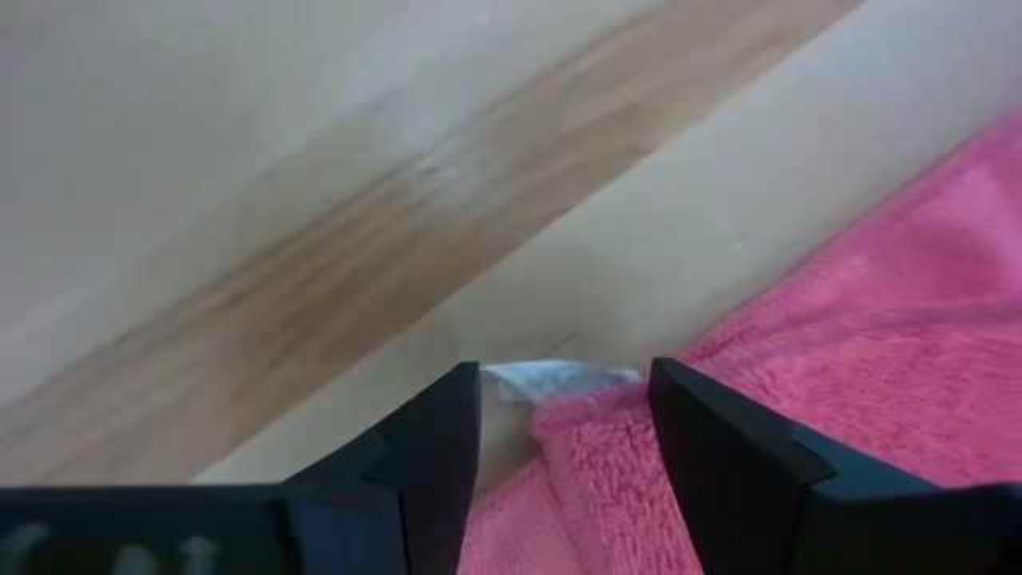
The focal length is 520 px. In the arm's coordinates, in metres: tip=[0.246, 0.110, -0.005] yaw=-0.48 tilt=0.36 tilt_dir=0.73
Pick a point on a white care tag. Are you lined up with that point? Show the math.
White care tag: at (540, 380)
Spot straight below the gripper: (560, 380)
Offset right in the image ≈ -0.004 m
Offset up in the image ≈ 0.000 m
Image right, in the arm's axes = (cos(yaw), sin(yaw)) = (cos(-0.48), sin(-0.48)) = (0.887, -0.462)
Image up, in the arm's axes = (-sin(yaw), cos(yaw)) = (0.462, 0.887)
Move = offset right × image right + offset up × image up = -0.004 × (0.887, -0.462) + 0.000 × (0.462, 0.887) = (-0.004, 0.002) m
Target = tip + move = (0.246, 0.110) + (-0.004, 0.002) = (0.242, 0.112) m
Length of the move = √((-0.004)² + 0.002²) = 0.004 m
Lined up (within 0.02 m)? 0.004 < 0.02, so yes
